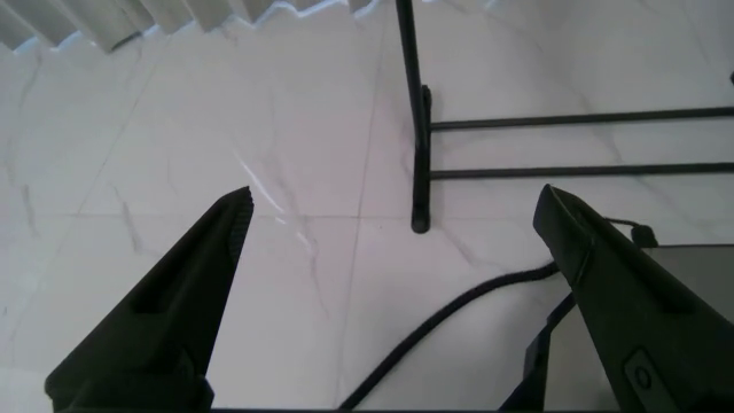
Which would the camera see as farther away: point (x=366, y=297) or point (x=179, y=57)?
A: point (x=366, y=297)
B: point (x=179, y=57)
Answer:
B
From point (x=525, y=106), how far is point (x=82, y=59)?
A: 30.7 centimeters
B: 67.3 centimeters
C: 147.8 centimeters
D: 324.2 centimeters
Answer:
C
More than 140 centimeters between the camera and point (x=434, y=210)?
A: No
B: Yes
Answer:
A
Point (x=82, y=59) closer than 200 centimeters to the lens?
A: Yes
B: No
Answer:
A
Depth estimate for point (x=525, y=106), please.
A: 90.9 centimeters
B: 144.6 centimeters
Answer:
A
